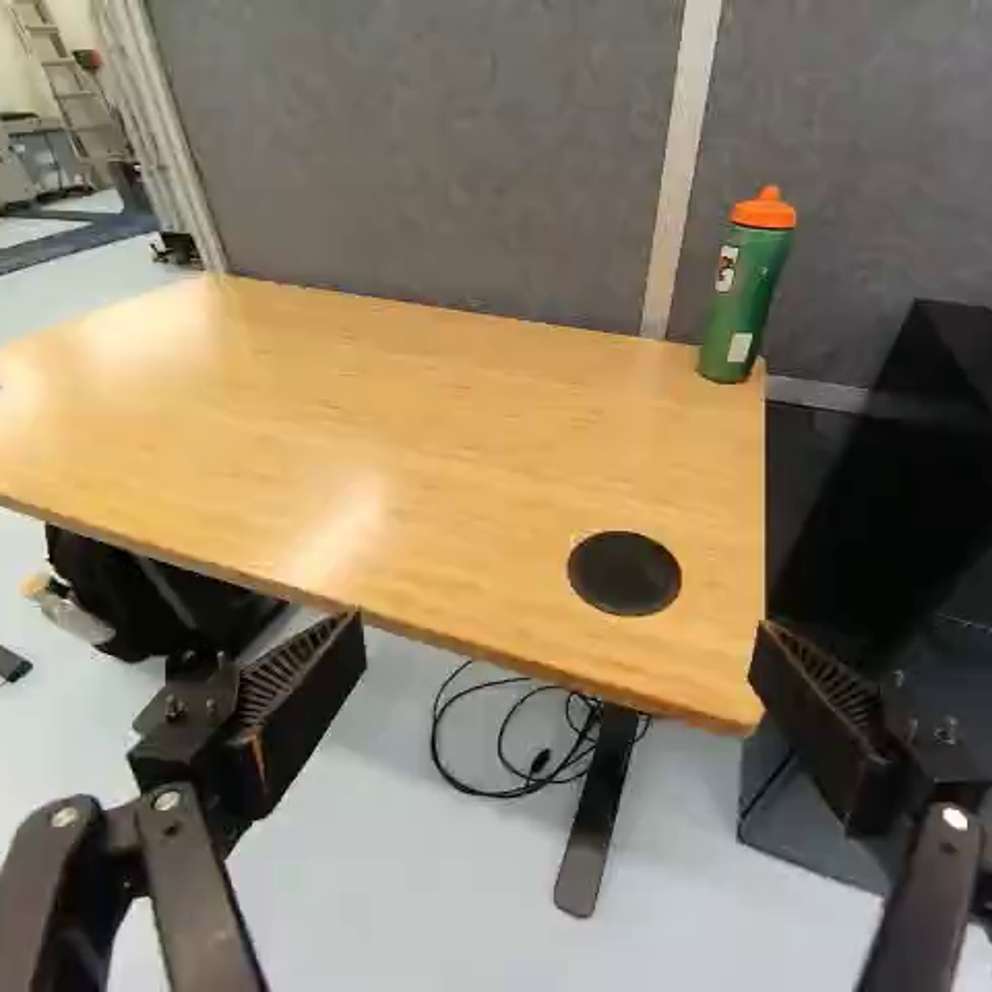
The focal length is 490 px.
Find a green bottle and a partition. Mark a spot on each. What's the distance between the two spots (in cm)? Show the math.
Green bottle: at (745, 296), depth ≈ 59.3 cm
Partition: at (418, 156), depth ≈ 73.3 cm
Difference in the image plane ≈ 51.6 cm
Depth difference = 73.3 - 59.3 = 14.0 cm
Total distance = √(difference in the image plane² + depth difference²) = √(51.6² + 14.0²) = 53.5 cm
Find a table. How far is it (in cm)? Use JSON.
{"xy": [435, 486], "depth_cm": 49.5}
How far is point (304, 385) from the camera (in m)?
0.638
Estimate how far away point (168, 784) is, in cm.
10.1
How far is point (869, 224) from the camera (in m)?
0.635
